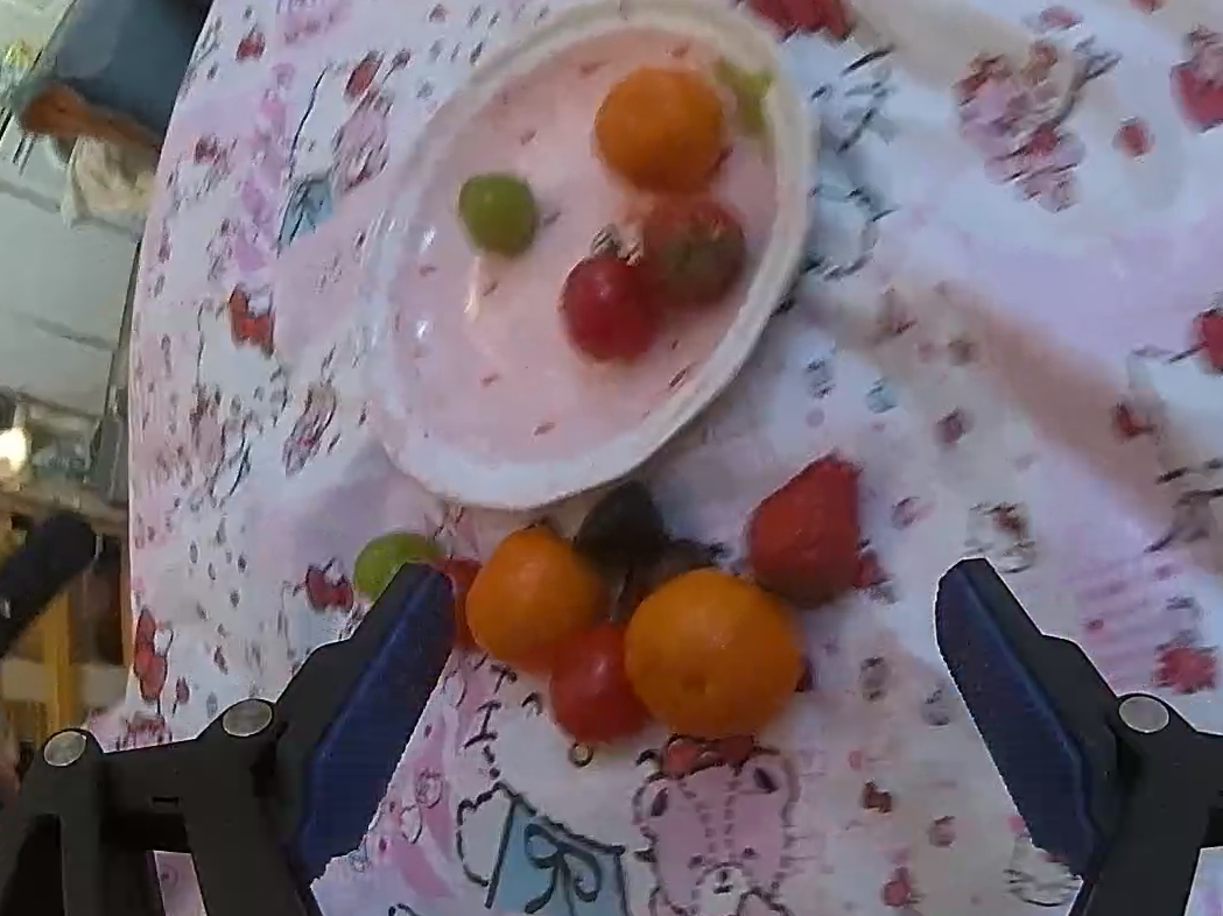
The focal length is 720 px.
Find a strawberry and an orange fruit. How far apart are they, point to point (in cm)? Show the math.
Strawberry: at (805, 532), depth ≈ 16.6 cm
Orange fruit: at (714, 653), depth ≈ 15.4 cm
Offset in the image plane ≈ 3.4 cm
Depth offset = 16.6 - 15.4 = 1.2 cm
Distance = sqrt(offset in the image plane^2 + depth offset^2) = sqrt(3.4^2 + 1.2^2) = 3.6 cm
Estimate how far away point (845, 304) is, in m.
0.187
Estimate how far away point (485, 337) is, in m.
0.270
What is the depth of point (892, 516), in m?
0.175
